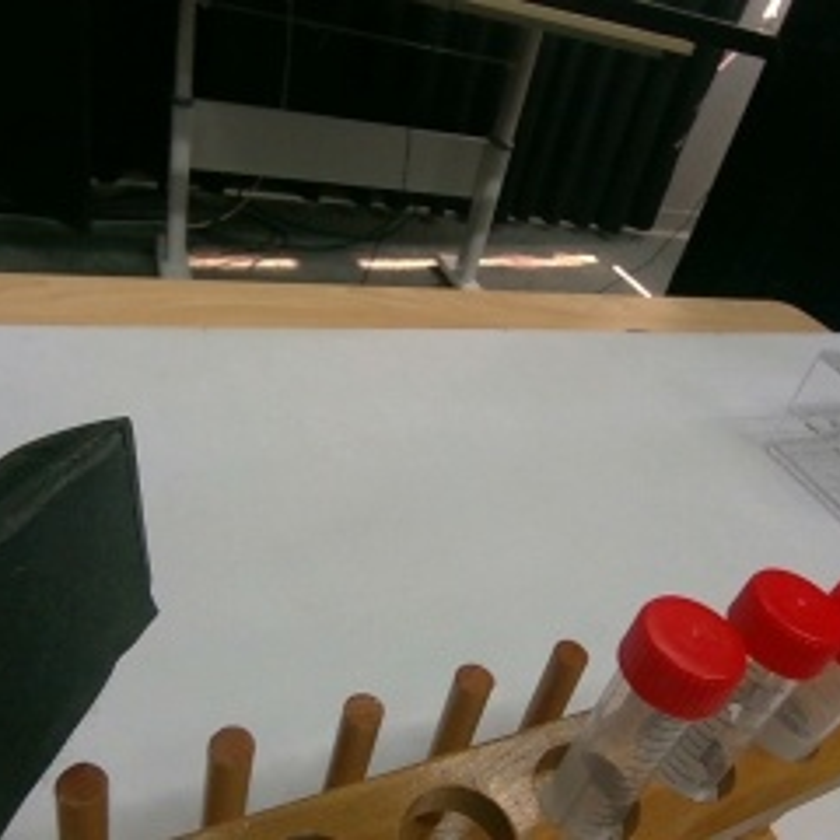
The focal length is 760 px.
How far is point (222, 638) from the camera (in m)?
0.269
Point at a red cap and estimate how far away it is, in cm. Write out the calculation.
Location: (684, 659)
Edge pixels: (634, 626), (733, 692)
Span in pixels = √((733 - 634)² + (692 - 626)²) = 119 px
Real span ≈ 2.0 cm
Distance from the camera = focal length · real span / span in pixels = 760 · 2.0 / 119 = 12.8 cm
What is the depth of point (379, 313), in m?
0.543
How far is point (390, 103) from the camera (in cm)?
212.8
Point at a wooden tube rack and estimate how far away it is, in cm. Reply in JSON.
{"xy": [467, 792], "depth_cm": 15.4}
